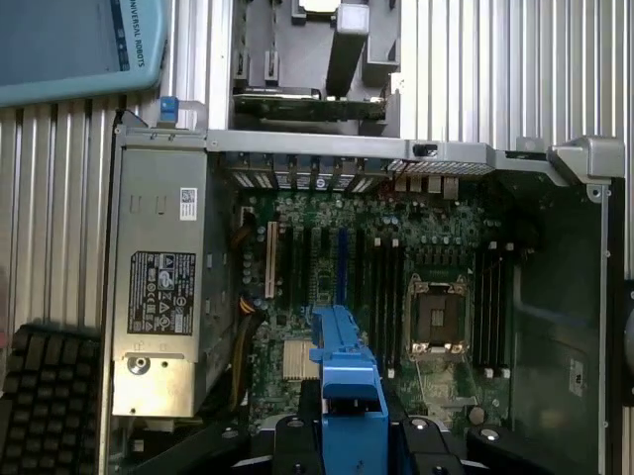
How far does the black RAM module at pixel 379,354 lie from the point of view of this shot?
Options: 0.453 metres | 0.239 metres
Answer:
0.453 metres
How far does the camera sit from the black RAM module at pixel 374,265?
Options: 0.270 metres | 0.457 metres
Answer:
0.457 metres
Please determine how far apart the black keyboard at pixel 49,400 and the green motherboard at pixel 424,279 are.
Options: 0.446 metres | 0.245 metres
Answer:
0.446 metres
